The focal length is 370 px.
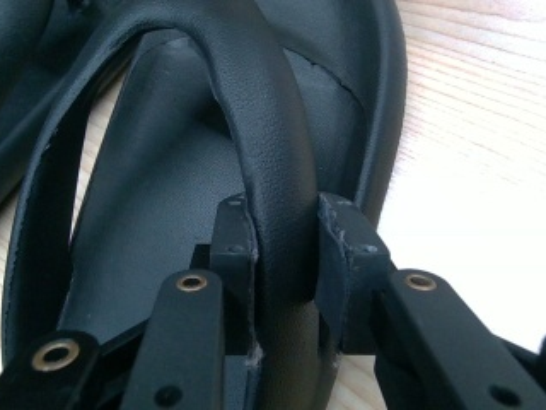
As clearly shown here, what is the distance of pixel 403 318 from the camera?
0.065m

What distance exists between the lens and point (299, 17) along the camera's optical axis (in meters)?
0.166

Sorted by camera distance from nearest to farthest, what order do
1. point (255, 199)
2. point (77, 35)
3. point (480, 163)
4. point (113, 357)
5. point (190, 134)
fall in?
point (113, 357) → point (255, 199) → point (480, 163) → point (190, 134) → point (77, 35)

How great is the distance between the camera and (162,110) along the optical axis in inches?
6.64

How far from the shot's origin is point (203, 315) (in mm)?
62

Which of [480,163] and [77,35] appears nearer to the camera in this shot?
[480,163]

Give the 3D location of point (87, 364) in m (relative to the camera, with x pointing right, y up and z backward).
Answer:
(-0.028, -0.024, -0.055)

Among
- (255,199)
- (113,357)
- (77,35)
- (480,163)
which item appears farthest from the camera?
(77,35)

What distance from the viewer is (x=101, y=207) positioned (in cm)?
16.7

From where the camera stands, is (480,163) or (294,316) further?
(480,163)

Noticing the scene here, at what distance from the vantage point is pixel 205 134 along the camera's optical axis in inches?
6.33

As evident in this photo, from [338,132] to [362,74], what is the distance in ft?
0.079

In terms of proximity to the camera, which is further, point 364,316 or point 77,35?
point 77,35

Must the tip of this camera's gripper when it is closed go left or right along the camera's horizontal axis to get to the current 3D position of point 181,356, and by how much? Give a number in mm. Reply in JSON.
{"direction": "left", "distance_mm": 16}

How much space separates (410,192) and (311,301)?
0.068 meters

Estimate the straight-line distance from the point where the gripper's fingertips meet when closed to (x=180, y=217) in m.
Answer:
0.061

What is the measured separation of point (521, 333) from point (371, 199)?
63mm

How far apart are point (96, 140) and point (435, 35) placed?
159 millimetres

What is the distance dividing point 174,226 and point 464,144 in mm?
118

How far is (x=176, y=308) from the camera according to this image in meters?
0.064

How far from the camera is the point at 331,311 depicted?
0.082 m

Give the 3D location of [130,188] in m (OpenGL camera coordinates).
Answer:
(-0.065, 0.007, -0.165)

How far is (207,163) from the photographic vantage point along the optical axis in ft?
0.521

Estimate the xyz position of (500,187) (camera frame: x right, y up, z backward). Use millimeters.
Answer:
(80, 6, -134)

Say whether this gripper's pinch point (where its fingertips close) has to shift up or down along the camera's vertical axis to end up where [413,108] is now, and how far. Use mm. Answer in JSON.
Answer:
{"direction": "up", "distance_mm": 46}

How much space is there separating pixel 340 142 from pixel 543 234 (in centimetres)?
7.4

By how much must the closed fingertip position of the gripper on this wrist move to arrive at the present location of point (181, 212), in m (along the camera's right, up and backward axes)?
(-0.042, 0.005, -0.044)
